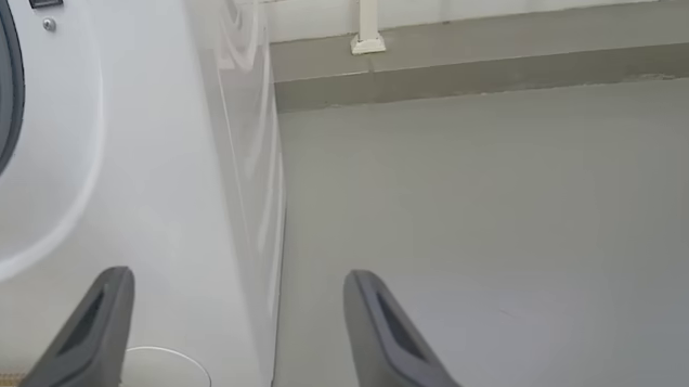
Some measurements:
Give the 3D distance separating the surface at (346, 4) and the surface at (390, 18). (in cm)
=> 12.8 cm.
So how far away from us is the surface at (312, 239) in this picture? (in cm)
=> 79.1 cm.
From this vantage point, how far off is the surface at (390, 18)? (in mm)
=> 1237 mm.
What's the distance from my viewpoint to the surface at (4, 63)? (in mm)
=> 323 mm.
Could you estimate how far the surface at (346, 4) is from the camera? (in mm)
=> 1151 mm.
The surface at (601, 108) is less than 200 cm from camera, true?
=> Yep.
